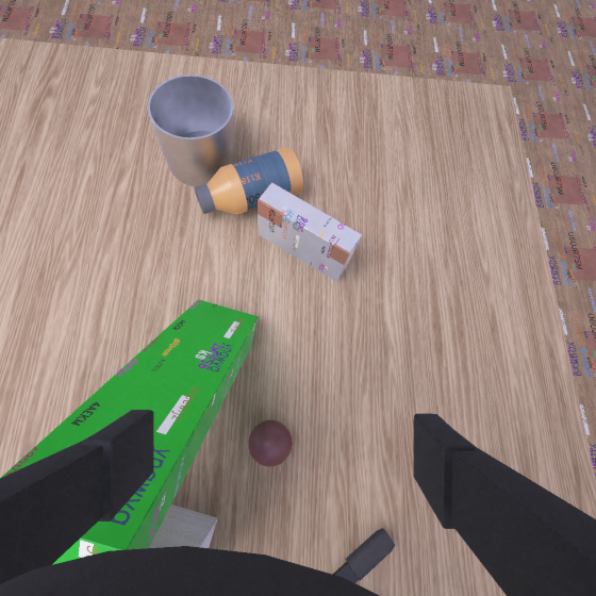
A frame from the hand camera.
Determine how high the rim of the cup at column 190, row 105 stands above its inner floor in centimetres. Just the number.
7.6
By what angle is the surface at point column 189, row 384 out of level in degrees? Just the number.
51
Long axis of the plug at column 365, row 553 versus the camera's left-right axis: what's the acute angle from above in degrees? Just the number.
36
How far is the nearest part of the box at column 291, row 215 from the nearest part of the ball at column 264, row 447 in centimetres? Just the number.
16.2
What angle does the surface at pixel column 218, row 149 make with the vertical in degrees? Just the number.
1
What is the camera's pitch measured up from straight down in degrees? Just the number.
21
